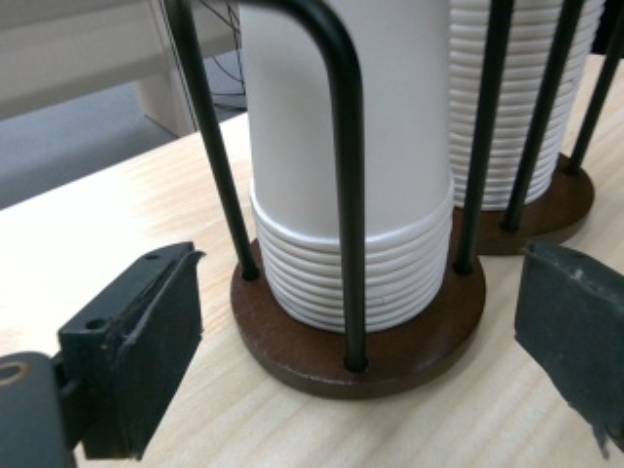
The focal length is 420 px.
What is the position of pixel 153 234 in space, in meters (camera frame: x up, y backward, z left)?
(-0.001, -0.239, 0.089)

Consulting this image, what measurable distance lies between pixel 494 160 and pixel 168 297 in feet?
0.522

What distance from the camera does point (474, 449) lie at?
0.133m

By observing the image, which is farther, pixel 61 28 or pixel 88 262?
pixel 61 28

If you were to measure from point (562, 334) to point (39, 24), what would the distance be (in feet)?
5.103

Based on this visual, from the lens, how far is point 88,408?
0.066 m

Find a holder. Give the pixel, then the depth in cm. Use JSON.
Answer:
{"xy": [361, 326], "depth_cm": 13.1}

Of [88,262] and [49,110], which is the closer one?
[88,262]

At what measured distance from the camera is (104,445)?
0.068 metres

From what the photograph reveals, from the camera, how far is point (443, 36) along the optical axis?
0.369 ft

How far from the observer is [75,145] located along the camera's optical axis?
1.898 m

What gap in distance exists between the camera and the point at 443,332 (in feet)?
0.509

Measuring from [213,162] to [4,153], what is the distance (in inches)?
86.95

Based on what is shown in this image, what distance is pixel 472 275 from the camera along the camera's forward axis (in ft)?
0.574

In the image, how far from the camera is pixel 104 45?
1366 mm

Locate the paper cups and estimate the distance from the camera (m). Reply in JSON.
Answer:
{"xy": [400, 155], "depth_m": 0.118}

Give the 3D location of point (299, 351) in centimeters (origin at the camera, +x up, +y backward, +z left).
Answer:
(-4.3, -15.4, 0.4)

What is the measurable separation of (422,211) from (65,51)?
151.6 cm

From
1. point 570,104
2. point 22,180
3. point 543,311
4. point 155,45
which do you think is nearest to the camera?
point 543,311
